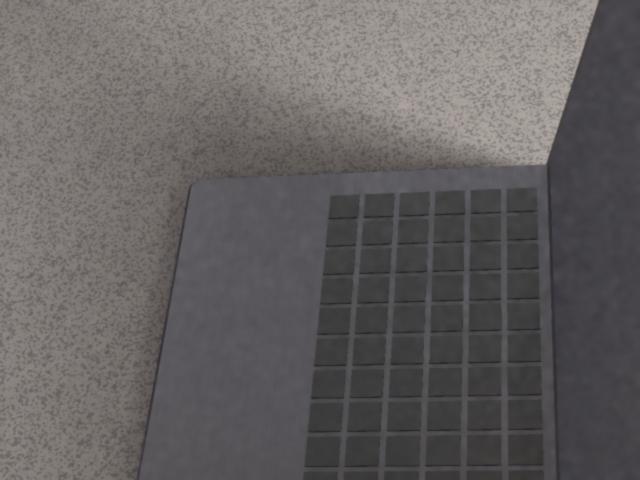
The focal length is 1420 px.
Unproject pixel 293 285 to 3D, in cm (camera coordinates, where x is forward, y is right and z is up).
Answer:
(73.6, -1.4, -2.4)

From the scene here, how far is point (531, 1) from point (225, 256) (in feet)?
0.85

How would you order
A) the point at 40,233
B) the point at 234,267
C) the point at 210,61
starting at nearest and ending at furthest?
the point at 234,267 → the point at 40,233 → the point at 210,61

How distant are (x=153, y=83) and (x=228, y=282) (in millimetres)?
180

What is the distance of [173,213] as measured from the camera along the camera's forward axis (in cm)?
79.7

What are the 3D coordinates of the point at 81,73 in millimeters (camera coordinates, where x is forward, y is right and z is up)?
(883, -149, 104)

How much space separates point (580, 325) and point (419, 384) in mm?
94

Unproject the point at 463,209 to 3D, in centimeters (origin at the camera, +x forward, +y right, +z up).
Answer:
(75.0, 7.6, 1.6)

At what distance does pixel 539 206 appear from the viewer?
0.74 m

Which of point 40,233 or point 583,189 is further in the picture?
point 40,233

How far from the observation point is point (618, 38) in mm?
617

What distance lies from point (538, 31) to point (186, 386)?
0.31 meters

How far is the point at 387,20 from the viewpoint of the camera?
87.2cm

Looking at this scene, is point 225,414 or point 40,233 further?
point 40,233

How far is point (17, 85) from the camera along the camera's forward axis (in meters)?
0.89

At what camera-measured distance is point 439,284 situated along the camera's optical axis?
720mm

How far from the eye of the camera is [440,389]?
0.68 metres

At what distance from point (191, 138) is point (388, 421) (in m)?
0.24

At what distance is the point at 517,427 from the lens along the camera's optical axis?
2.168 ft

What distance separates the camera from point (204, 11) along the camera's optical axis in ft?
2.96

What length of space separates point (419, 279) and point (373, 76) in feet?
0.55

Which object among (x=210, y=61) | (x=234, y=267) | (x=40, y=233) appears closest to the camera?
(x=234, y=267)

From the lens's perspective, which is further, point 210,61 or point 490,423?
point 210,61
